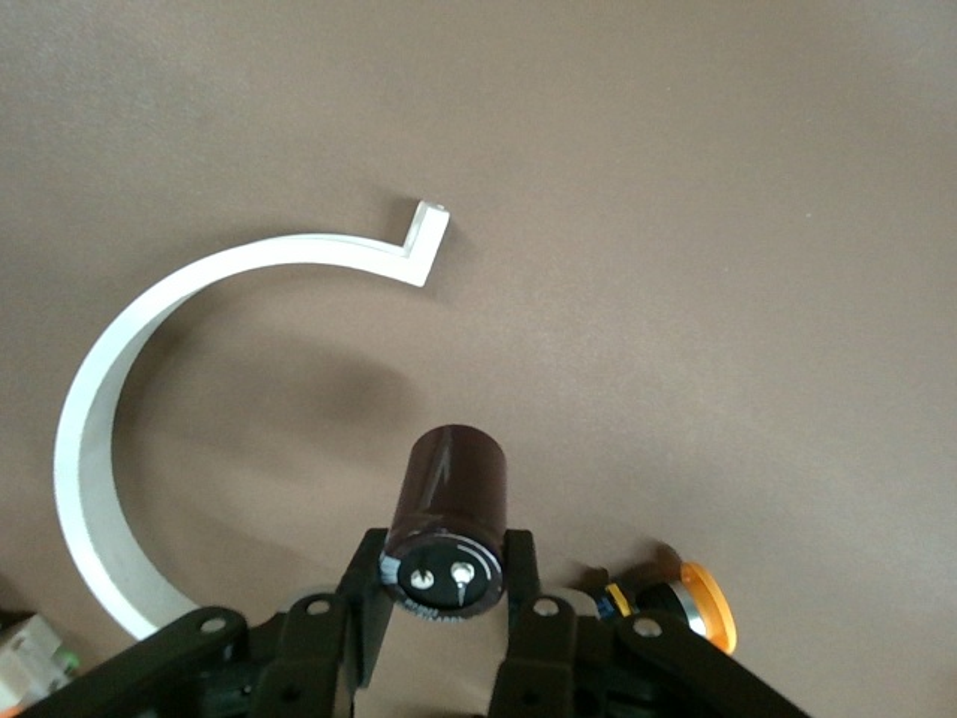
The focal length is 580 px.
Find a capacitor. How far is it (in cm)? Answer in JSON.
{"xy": [446, 516], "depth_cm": 13.6}
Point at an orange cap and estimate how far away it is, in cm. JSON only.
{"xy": [715, 606], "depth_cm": 23.6}
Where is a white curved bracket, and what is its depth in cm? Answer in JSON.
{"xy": [105, 418], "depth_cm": 18.3}
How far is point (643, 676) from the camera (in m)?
0.10
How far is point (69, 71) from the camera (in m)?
0.17
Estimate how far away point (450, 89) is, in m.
0.20
